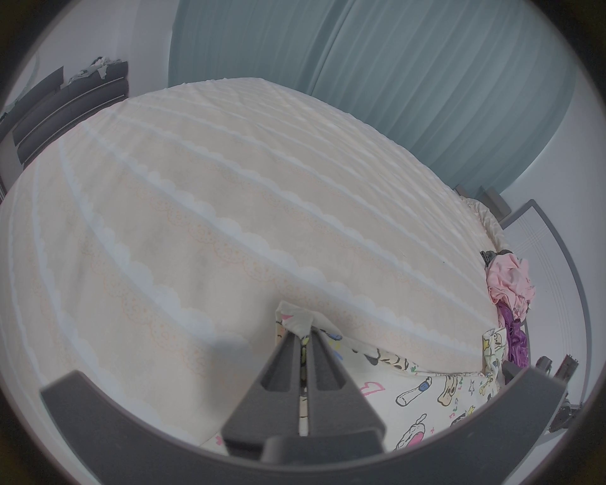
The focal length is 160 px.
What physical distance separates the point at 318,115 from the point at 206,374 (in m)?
0.634

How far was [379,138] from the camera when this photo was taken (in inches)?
23.57

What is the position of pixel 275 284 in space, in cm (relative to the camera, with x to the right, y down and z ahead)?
(-2.1, 3.3, 12.7)

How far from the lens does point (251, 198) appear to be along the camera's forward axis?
167mm

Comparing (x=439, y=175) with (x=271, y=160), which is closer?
(x=271, y=160)

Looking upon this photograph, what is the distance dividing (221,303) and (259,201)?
10.8 centimetres

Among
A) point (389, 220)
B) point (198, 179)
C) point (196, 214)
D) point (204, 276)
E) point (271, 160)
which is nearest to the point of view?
point (204, 276)

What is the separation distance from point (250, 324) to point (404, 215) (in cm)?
29.8

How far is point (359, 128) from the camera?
0.547 meters

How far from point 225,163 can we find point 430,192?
0.589m

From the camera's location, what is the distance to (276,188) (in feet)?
0.615

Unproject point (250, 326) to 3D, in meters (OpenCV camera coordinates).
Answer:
(-0.036, 0.059, 0.104)

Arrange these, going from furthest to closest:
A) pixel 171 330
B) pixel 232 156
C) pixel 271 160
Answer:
pixel 271 160, pixel 232 156, pixel 171 330

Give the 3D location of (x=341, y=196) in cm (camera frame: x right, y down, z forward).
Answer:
(5.7, -6.4, 22.4)

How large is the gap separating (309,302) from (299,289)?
0.014 m

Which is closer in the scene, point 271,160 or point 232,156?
point 232,156

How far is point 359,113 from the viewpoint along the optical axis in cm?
89.6

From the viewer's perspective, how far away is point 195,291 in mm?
103

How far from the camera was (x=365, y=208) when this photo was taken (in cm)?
23.1

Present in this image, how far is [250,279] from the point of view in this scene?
0.123 meters

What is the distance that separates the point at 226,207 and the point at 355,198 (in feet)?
0.593

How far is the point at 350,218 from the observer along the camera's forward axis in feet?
0.671
